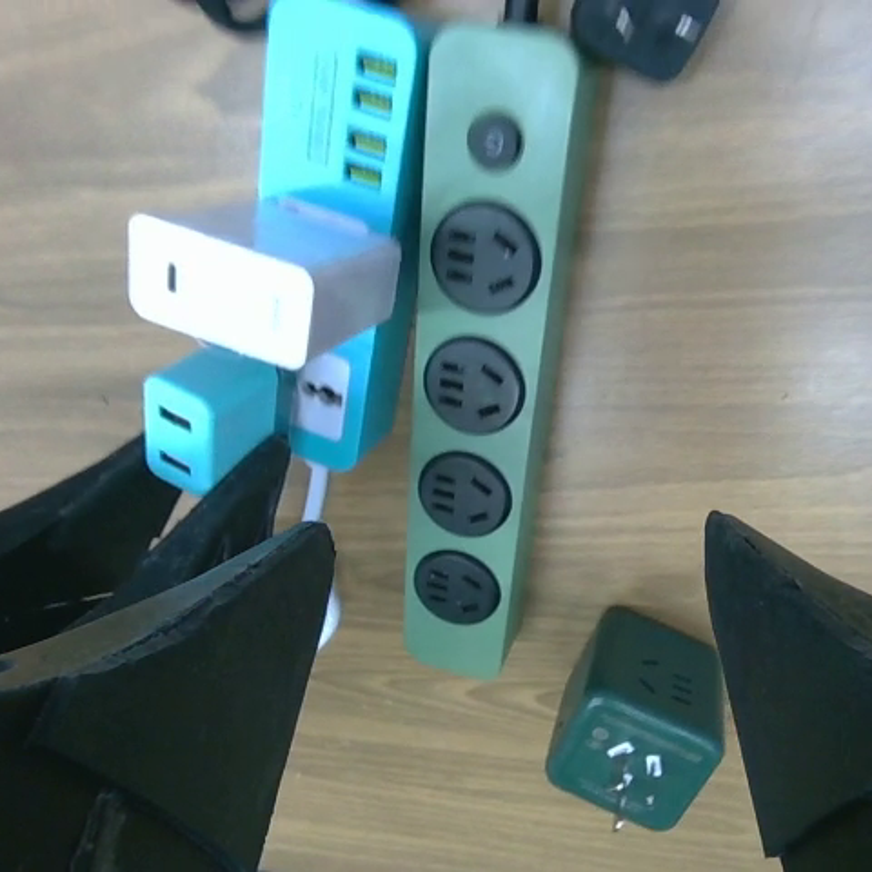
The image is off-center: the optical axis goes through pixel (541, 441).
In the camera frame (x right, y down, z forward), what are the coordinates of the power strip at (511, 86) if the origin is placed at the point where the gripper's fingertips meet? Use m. (-0.003, -0.121, 0.057)
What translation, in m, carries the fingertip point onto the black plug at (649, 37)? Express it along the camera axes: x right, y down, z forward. (0.035, -0.130, 0.046)
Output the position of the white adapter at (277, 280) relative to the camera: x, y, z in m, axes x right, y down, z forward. (-0.069, -0.042, 0.187)
